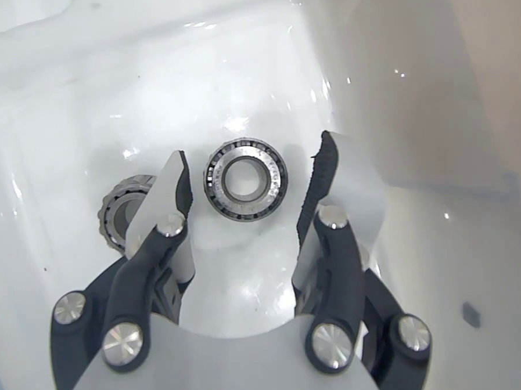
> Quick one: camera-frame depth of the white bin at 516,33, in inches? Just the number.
2.2
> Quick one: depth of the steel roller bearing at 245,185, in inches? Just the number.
5.5
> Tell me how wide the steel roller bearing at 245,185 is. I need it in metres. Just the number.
0.038
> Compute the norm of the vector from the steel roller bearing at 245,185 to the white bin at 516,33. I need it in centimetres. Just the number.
11.0
